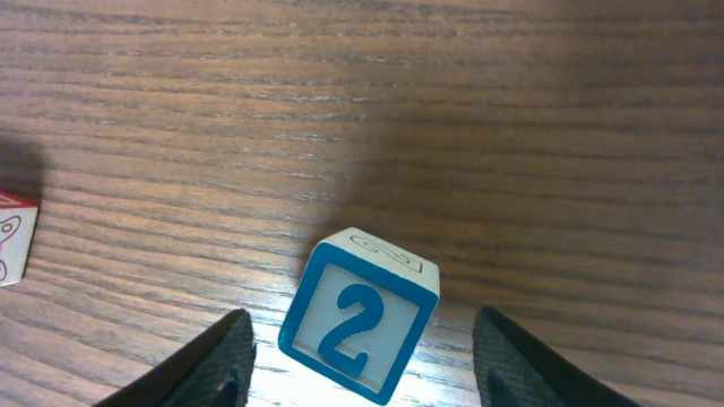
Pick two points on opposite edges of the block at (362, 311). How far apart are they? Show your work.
Physical size ≈ 2.8 cm
Endpoints: (301, 281), (417, 339)
Apparent size = √((417 − 301)² + (339 − 281)²) = 130 px
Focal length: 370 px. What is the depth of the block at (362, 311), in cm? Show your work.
Depth = focal length × physical size ÷ apparent size = 370 × 2.8 ÷ 130 = 8.0 cm
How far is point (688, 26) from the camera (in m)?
0.092
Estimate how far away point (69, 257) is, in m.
0.133
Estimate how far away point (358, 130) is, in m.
0.110
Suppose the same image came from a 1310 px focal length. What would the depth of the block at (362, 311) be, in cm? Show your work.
Depth = focal length × physical size ÷ apparent size = 1310 × 2.8 ÷ 130 = 28.2 cm
